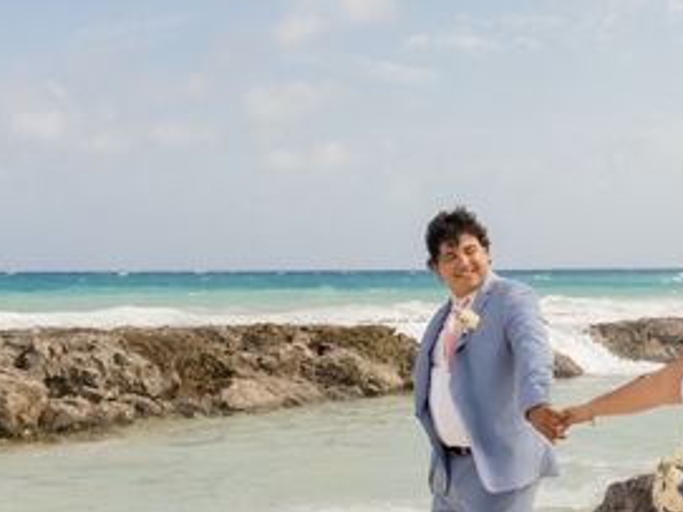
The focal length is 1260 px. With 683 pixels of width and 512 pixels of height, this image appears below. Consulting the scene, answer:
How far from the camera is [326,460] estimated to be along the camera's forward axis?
47.7ft

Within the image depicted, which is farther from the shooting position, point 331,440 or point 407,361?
point 407,361

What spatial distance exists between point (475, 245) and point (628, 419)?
1280cm

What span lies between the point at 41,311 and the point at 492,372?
42.5 metres

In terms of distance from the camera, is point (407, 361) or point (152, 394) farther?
point (407, 361)

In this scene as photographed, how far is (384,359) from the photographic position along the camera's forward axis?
908 inches

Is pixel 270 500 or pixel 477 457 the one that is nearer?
pixel 477 457

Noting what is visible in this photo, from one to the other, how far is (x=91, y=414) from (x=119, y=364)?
2.41 meters

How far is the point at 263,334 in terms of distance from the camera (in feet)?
76.1

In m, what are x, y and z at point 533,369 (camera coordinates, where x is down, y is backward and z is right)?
(0.42, -4.63, 0.71)

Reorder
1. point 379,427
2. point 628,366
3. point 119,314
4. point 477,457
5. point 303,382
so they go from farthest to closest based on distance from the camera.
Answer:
point 119,314 → point 628,366 → point 303,382 → point 379,427 → point 477,457

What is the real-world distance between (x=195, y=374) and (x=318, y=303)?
31054mm

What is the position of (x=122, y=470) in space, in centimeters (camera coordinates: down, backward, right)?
(241, -1414, -244)

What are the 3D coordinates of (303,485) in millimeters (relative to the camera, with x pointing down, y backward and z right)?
(2373, -12912, -389)

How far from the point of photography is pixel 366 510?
37.7 ft

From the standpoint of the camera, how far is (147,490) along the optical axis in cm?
1285

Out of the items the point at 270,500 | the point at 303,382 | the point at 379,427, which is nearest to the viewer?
the point at 270,500

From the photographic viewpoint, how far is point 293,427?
57.9 ft

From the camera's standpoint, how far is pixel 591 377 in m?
26.7

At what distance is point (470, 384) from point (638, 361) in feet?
85.8

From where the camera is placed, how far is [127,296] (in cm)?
6256

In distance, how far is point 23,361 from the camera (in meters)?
20.2

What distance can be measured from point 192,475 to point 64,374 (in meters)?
6.83
